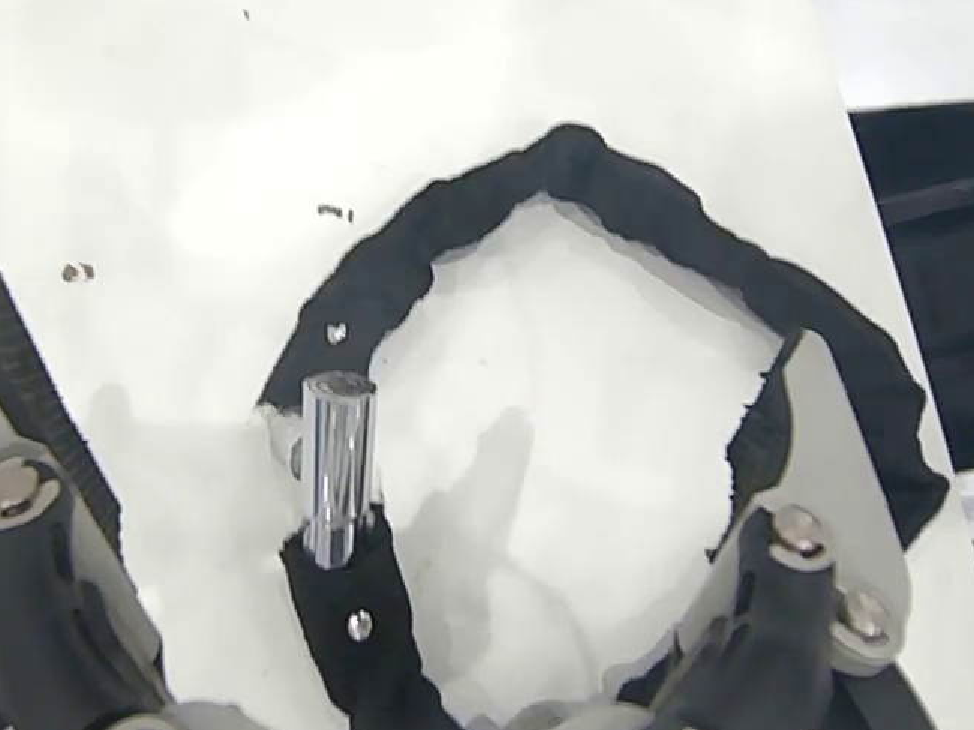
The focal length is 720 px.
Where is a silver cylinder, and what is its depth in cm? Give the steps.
Pixel: (334, 462)
Endpoints: (333, 373), (333, 568)
Size in the image = 568 - 373 = 195 px
Physical size ≈ 4.9 cm
Depth = focal length · physical size / size in the image = 720 · 4.9 / 195 = 18.1 cm
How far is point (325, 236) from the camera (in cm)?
23.1
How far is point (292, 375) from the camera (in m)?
0.207
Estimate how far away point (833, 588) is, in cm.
8.0
